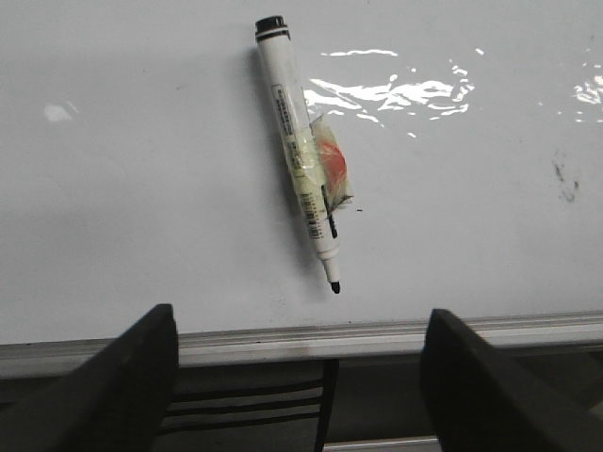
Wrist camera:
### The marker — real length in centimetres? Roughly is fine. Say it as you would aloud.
fourteen centimetres

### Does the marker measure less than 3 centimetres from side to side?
yes

